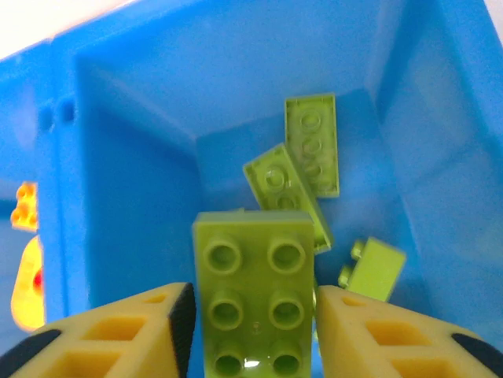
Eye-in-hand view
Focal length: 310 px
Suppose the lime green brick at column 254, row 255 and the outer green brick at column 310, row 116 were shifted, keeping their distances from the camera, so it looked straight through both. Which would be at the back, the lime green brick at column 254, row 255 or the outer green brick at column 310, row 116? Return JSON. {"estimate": "the outer green brick"}
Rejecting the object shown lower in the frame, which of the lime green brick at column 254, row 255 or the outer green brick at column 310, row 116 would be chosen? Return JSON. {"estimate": "the outer green brick"}
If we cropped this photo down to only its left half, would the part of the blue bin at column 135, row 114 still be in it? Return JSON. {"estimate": "yes"}
